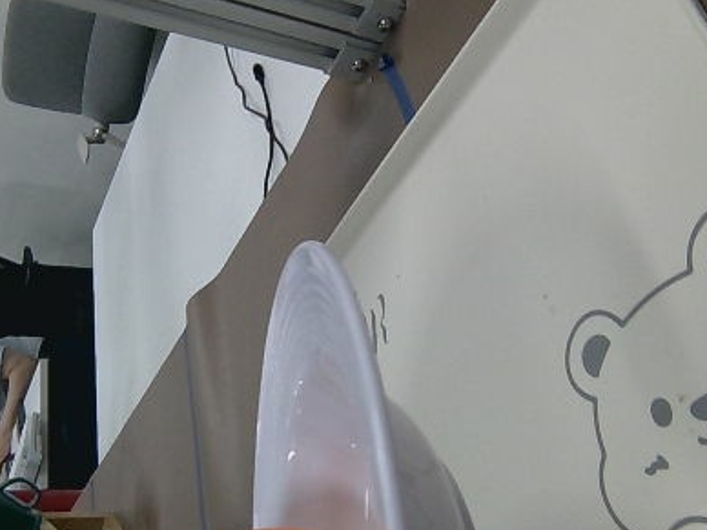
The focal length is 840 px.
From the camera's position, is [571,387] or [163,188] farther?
[163,188]

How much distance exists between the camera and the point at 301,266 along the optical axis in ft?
0.89

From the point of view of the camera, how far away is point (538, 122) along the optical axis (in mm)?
389

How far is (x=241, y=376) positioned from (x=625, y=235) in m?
0.40

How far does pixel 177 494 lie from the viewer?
0.78 meters

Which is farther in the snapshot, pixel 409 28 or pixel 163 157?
pixel 163 157

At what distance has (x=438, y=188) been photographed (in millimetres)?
454

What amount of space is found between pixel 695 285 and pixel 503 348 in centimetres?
10.5

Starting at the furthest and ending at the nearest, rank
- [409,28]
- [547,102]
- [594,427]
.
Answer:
[409,28], [547,102], [594,427]

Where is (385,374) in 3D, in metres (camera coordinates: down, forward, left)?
(0.063, 0.478, -0.018)

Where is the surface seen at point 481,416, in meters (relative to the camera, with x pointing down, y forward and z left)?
(0.072, 0.397, -0.061)

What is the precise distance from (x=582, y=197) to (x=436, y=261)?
0.344ft

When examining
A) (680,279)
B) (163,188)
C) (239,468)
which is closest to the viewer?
(680,279)

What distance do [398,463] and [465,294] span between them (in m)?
0.27

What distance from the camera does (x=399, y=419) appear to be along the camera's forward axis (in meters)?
0.17

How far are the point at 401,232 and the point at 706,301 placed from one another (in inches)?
8.21

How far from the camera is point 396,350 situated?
0.47m

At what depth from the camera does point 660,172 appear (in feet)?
1.06

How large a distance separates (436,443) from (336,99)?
25.6 centimetres

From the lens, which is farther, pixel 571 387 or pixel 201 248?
pixel 201 248

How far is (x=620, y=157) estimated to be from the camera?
342 millimetres

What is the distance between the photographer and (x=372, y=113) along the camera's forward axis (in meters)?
0.53

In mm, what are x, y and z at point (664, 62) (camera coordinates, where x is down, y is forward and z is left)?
(-77, 329, -118)
